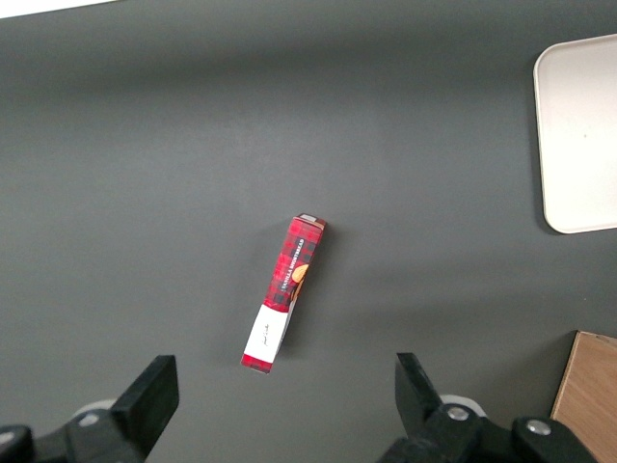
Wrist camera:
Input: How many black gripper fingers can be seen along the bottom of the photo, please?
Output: Two
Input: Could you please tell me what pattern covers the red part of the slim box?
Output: Tartan (plaid)
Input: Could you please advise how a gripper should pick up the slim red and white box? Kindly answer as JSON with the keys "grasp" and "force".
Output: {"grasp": "across its narrow width, near the middle", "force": "gentle, to avoid crushing the box"}
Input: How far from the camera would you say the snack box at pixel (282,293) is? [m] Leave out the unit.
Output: 0.492
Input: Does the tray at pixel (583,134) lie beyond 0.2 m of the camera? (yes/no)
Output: yes
